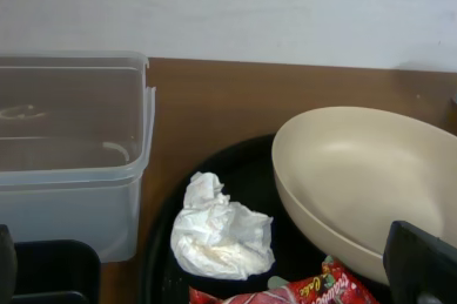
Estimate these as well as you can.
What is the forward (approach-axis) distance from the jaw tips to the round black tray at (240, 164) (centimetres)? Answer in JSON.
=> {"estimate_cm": 25.2}
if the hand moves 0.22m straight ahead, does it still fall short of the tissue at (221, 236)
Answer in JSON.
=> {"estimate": false}
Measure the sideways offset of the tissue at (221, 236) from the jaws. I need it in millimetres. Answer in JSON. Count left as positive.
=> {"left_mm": -12}
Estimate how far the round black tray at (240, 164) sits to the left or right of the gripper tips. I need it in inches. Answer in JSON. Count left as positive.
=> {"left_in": -1.4}
